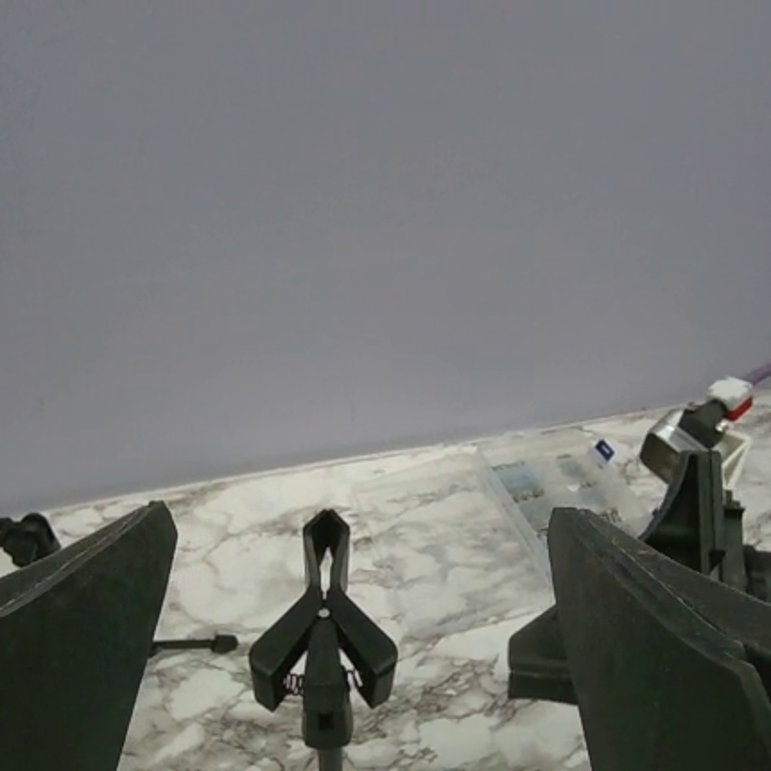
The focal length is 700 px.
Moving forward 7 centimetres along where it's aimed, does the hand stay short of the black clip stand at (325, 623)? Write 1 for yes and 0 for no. 0
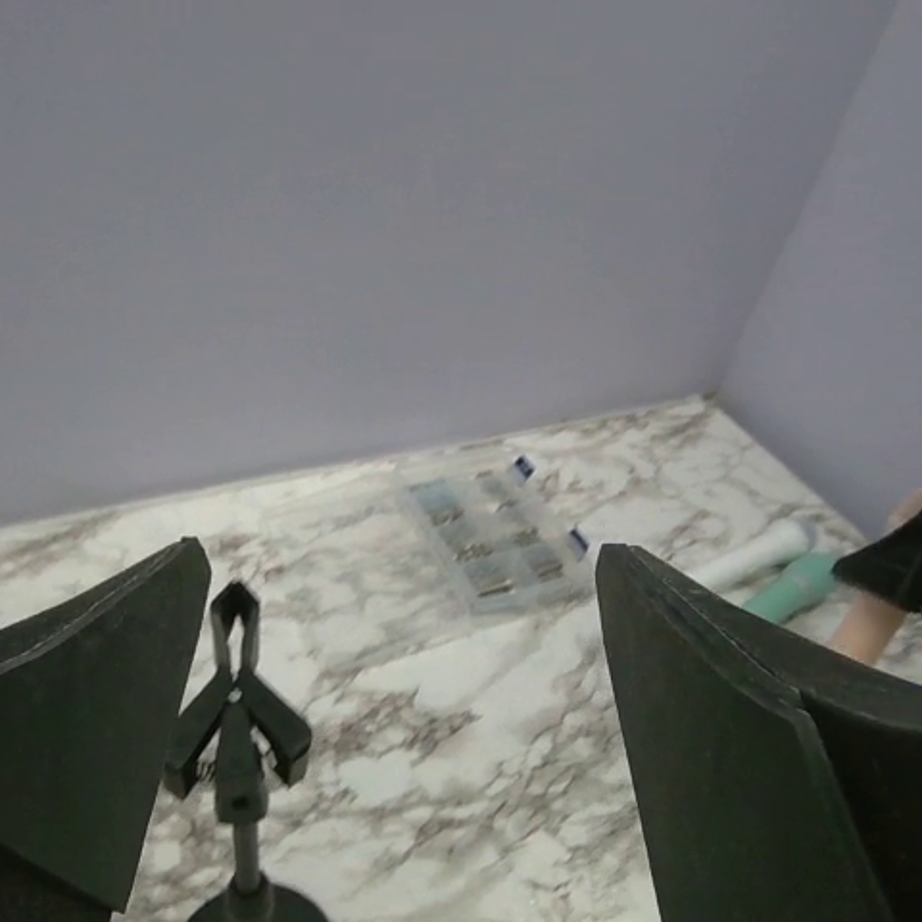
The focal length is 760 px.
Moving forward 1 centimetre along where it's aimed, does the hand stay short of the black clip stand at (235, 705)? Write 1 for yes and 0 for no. 1
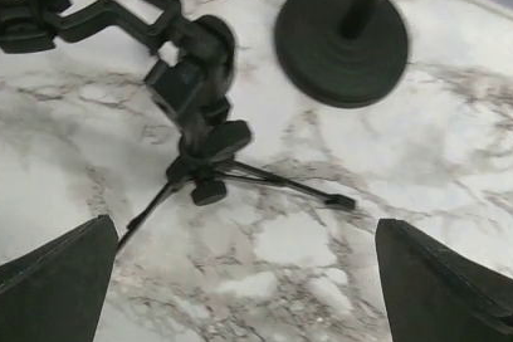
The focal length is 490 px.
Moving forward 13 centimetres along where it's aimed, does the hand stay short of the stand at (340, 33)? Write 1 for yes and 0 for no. 1
